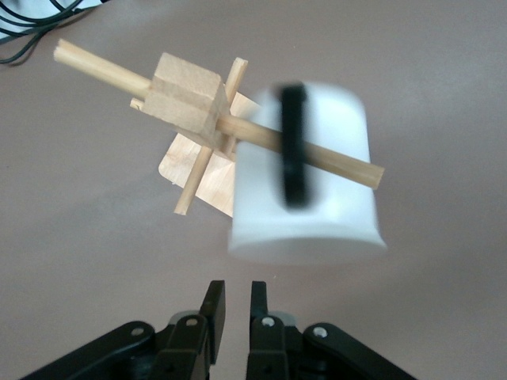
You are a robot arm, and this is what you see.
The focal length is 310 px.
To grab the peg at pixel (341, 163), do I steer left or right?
right
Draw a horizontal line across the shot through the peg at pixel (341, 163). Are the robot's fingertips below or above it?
below
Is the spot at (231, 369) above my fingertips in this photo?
no
